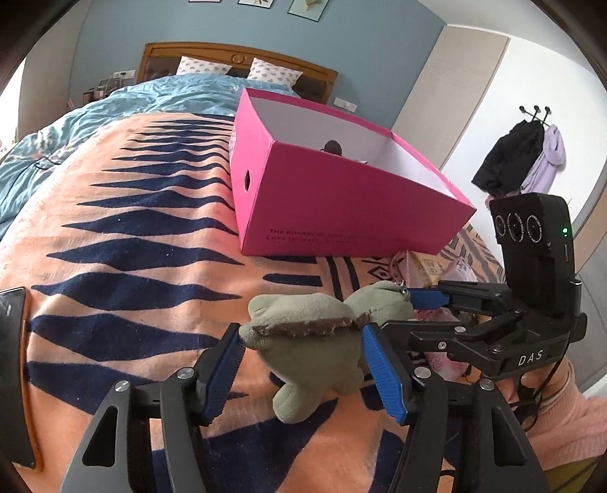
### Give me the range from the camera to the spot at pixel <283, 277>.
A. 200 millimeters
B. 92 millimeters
A.

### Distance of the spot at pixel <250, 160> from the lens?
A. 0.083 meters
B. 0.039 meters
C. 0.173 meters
C.

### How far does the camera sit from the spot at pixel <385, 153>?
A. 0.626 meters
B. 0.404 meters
B.

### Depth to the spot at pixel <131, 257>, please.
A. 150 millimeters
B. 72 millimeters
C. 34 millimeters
A.

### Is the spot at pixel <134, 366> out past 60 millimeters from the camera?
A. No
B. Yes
B.

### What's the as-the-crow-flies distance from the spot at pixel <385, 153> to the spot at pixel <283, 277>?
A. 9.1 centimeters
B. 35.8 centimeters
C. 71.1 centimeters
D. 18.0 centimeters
B.

